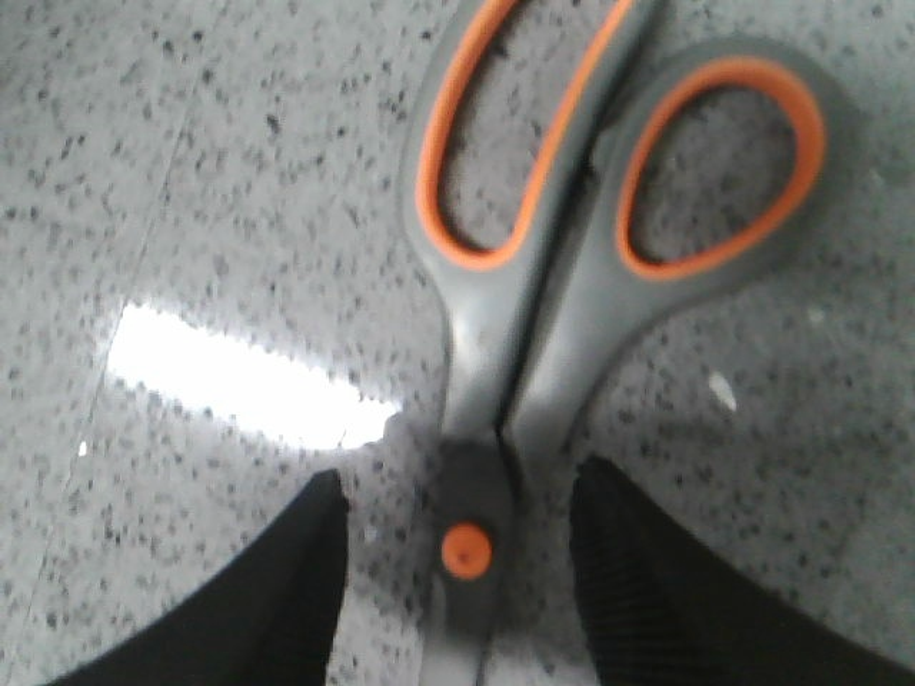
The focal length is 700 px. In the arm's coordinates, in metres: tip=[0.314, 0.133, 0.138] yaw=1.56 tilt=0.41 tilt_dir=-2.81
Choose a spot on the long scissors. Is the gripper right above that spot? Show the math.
Long scissors: at (522, 378)
Spot straight below the gripper: (482, 490)
Offset right in the image: about 0.009 m
Offset up in the image: about 0.023 m
Image right, in the arm's axes = (cos(yaw), sin(yaw)) = (cos(1.56), sin(1.56)) = (0.011, 1.000)
Image up, in the arm's axes = (-sin(yaw), cos(yaw)) = (-1.000, 0.011)
Move = offset right * image right + offset up * image up = 0.009 * (0.011, 1.000) + 0.023 * (-1.000, 0.011) = (-0.023, 0.009) m
New position = tip + move = (0.314, 0.133) + (-0.023, 0.009) = (0.291, 0.142) m
Length of the move = sqrt((-0.023)^2 + 0.009^2) = 0.025 m
Lined up (within 0.02 m)? 0.025 >= 0.02, so no
